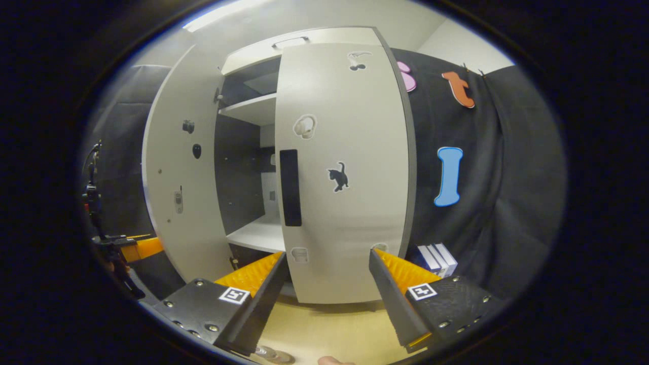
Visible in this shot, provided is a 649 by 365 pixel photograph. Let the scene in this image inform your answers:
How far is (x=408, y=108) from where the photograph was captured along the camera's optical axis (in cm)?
26.3

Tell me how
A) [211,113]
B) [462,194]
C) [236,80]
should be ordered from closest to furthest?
[211,113] → [236,80] → [462,194]

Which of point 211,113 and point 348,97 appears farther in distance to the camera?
point 211,113

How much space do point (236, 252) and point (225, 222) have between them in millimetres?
121

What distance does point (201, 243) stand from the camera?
30.4cm

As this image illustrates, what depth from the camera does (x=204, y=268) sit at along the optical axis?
0.950 feet

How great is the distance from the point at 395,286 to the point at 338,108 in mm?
310

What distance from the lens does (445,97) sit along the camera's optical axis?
48.9 centimetres

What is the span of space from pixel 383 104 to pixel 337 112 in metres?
0.09

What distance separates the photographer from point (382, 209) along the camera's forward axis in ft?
0.96

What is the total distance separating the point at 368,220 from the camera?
11.82 inches

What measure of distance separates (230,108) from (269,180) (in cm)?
35.3

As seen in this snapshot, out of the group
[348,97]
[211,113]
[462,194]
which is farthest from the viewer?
[462,194]

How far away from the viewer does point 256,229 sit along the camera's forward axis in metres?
0.50

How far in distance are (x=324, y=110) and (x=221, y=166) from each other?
0.35 meters

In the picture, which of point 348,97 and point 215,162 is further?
point 215,162

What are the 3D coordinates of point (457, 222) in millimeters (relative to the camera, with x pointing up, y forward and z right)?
(-204, 583, 658)

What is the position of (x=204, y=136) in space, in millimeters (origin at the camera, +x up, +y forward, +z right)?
(148, 319, -314)

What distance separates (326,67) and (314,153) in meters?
0.23

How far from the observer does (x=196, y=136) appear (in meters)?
0.29

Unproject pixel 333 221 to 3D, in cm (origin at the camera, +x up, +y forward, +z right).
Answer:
(-7.8, 30.9, 1.8)

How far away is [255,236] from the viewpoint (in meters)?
0.45

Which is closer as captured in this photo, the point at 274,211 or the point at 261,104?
the point at 261,104
